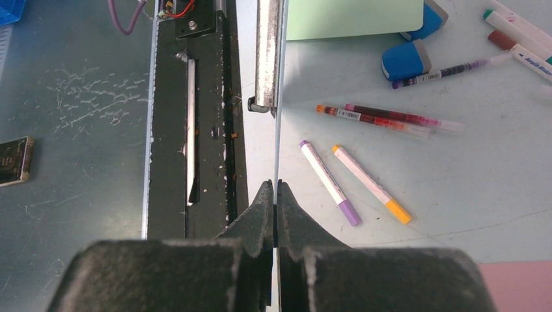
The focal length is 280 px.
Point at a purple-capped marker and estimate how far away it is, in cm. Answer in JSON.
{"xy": [353, 218], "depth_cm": 32.8}
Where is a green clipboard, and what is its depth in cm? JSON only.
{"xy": [321, 19], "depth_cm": 41.4}
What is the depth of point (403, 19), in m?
0.364
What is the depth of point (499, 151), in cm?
32.0
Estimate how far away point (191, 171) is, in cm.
39.7
